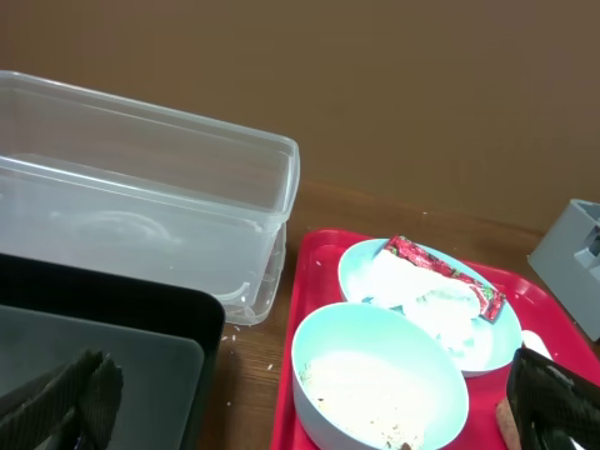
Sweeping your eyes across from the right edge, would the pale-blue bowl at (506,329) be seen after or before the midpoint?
before
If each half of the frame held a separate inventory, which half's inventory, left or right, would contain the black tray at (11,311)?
left
